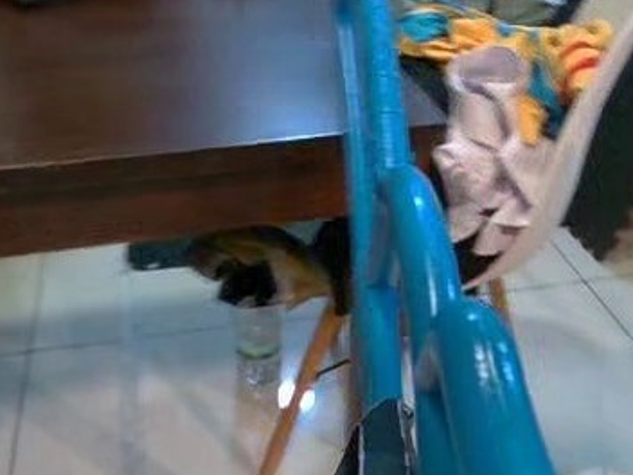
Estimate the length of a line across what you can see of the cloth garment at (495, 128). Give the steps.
True span ≈ 22.7 cm
Edge pixels: (476, 252), (509, 48)
Span in pixels = sqrt((509 - 476)^2 + (252 - 48)^2) = 207 px
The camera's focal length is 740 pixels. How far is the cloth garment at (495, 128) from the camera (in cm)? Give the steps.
Distance from the camera = focal length * true span / span in pixels = 740 * 22.7 / 207 = 81.1 cm
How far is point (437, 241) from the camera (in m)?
0.088
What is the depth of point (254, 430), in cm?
118.2
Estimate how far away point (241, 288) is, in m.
0.872
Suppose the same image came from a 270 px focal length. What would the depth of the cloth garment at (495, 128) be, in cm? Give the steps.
Distance from the camera = focal length * true span / span in pixels = 270 * 22.7 / 207 = 29.6 cm
